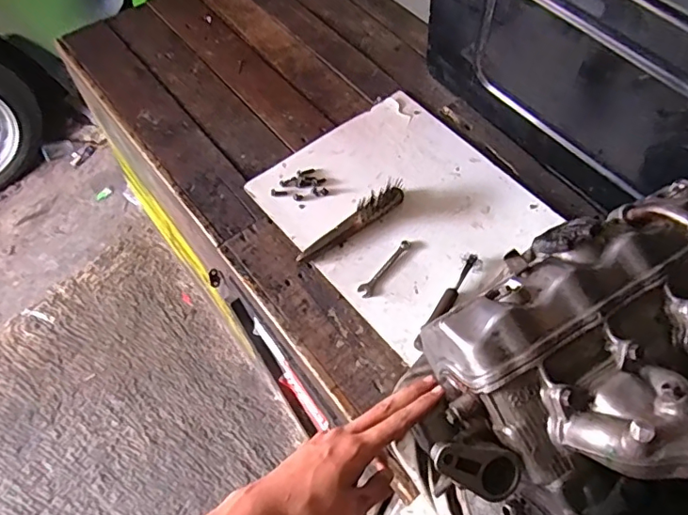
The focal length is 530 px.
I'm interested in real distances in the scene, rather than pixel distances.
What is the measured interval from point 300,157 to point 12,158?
1374 mm

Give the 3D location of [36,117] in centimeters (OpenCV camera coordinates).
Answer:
(-102.2, -46.8, 179.9)

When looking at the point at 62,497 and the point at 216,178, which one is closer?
the point at 216,178

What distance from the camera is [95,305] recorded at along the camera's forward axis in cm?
150.2

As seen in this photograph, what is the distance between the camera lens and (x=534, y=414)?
42.3 centimetres

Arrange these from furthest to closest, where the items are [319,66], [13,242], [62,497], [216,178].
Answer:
[13,242] > [62,497] > [319,66] > [216,178]

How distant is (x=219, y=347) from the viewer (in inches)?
56.79

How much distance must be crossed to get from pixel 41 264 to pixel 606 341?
67.77 inches

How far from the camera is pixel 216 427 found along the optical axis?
133.1 cm

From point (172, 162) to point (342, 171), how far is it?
0.30 meters

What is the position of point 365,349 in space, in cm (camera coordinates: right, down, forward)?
(3.1, 13.0, 75.2)

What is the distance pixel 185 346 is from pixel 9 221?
2.700ft

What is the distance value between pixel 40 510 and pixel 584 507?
126.6 centimetres

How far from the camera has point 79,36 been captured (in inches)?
44.10

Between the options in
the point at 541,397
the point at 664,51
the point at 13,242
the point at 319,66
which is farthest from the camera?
the point at 13,242

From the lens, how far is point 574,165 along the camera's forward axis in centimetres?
88.1

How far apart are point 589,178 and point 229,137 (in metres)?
0.62

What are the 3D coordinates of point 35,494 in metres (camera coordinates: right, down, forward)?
(-0.712, 0.548, 1.249)

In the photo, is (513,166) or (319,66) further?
(319,66)

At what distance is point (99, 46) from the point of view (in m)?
1.10

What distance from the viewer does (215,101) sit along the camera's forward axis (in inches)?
39.88

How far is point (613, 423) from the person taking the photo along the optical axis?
1.254 ft
